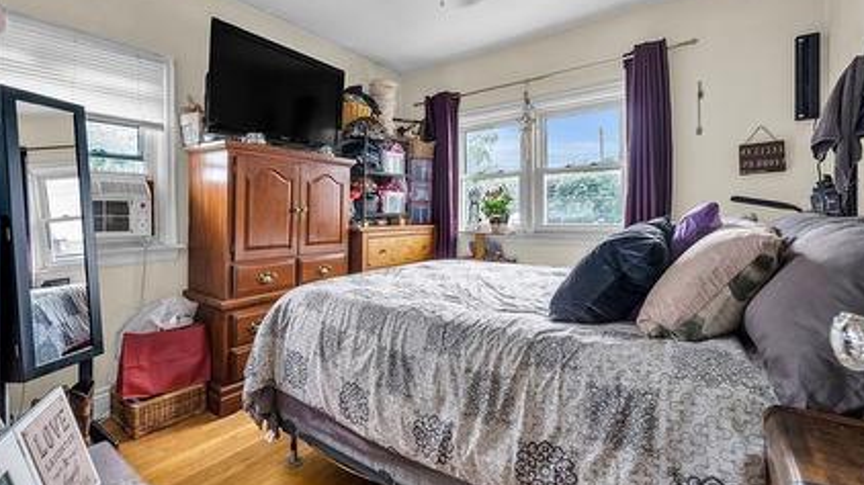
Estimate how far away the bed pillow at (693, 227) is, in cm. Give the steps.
Edges: (670, 243), (720, 207)
Real size ≈ 22.1 cm
Size in the image = √((720 - 670)² + (243 - 207)²) = 62 px
Focal length ≈ 410 px
Distance from the camera = focal length × real size / size in the image = 410 × 22.1 / 62 = 146.1 cm
